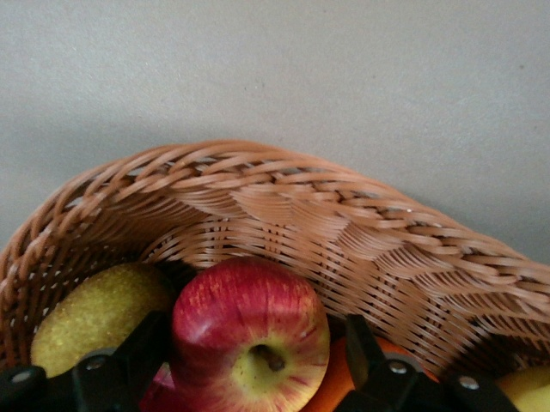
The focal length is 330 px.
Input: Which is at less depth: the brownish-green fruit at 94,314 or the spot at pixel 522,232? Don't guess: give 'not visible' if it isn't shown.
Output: the brownish-green fruit at 94,314
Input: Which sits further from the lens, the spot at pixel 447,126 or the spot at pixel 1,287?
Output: the spot at pixel 447,126
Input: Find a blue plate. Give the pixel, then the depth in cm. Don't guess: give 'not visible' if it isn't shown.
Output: not visible
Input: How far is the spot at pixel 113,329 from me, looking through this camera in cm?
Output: 13.8cm
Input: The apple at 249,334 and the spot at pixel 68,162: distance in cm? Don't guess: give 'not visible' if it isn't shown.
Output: 15.2cm
